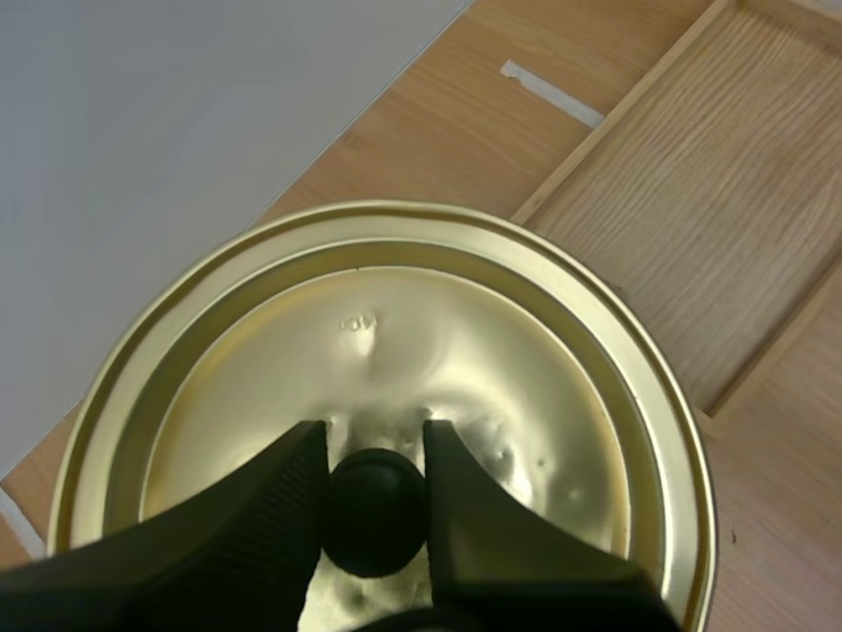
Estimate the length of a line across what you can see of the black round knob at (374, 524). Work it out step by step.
Actual size ≈ 2.6 cm
Edges: (374, 449), (374, 576)
Apparent size = 576 − 449 = 127 px
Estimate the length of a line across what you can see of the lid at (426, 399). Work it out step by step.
Actual size ≈ 15.4 cm
Edges: (107, 361), (696, 432)
Apparent size = √((696 − 107)² + (432 − 361)²) = 593 px
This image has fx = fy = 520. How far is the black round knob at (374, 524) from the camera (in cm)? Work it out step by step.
Distance = focal length × actual size / apparent size = 520 × 2.6 / 127 = 10.6 cm
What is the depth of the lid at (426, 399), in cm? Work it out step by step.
Distance = focal length × actual size / apparent size = 520 × 15.4 / 593 = 13.5 cm
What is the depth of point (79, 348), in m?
0.359
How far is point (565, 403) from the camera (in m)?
0.141
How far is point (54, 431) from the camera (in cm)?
34.2
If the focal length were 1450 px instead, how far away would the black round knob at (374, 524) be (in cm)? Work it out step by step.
Distance = focal length × actual size / apparent size = 1450 × 2.6 / 127 = 29.7 cm
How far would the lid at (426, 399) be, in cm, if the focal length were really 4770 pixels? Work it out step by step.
Distance = focal length × actual size / apparent size = 4770 × 15.4 / 593 = 123.9 cm
